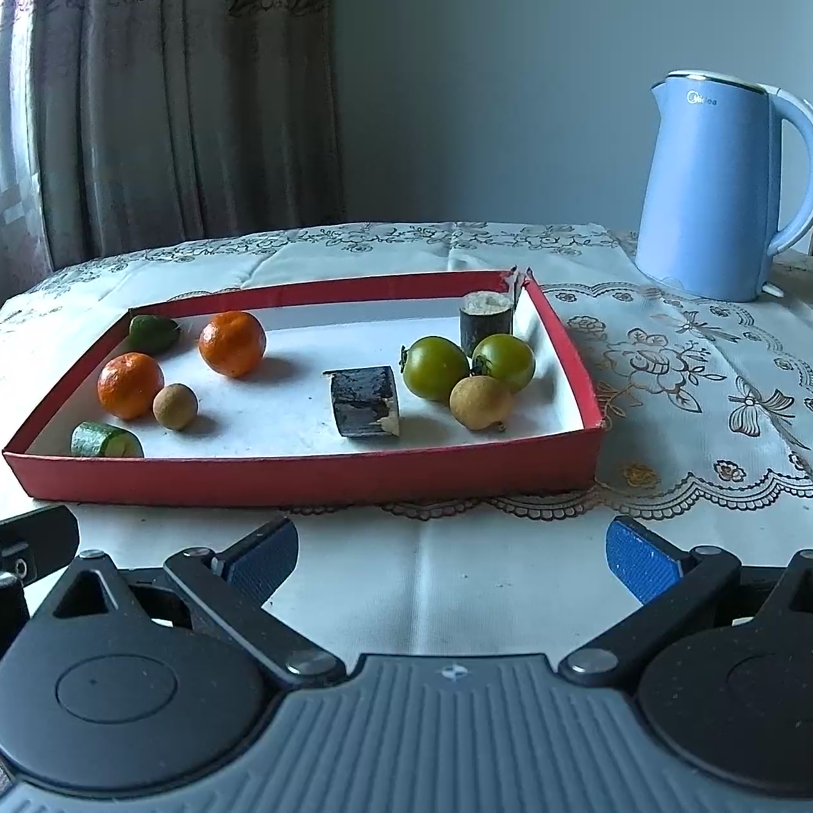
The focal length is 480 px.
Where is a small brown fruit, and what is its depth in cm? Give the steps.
Position in the image: (480, 400)
Edges: (451, 412), (509, 390)
Span in the image = √((509 - 451)² + (412 - 390)²) = 62 px
Actual span ≈ 3.0 cm
Distance = focal length × actual span / span in the image = 480 × 3.0 / 62 = 23.2 cm
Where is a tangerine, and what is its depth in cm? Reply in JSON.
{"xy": [231, 342], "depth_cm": 26.8}
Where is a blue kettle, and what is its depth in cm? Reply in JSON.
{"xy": [712, 238], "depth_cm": 39.4}
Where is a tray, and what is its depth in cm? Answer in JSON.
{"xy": [263, 444], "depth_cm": 23.5}
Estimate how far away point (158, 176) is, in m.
0.740
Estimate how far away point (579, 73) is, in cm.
90.2
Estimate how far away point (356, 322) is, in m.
0.342
